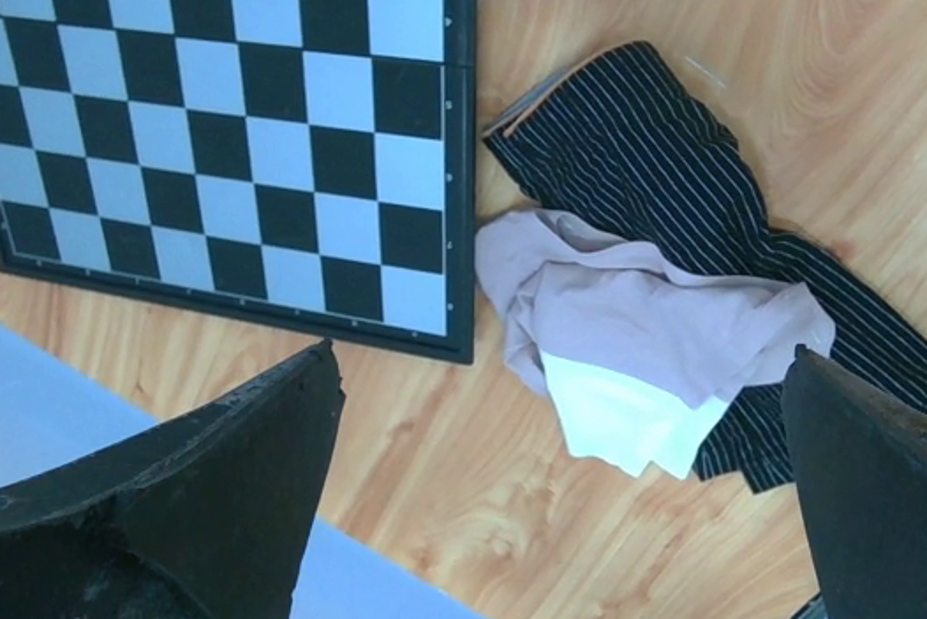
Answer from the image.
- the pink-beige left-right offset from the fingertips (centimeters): right 3.4
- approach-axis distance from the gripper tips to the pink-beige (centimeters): 13.4
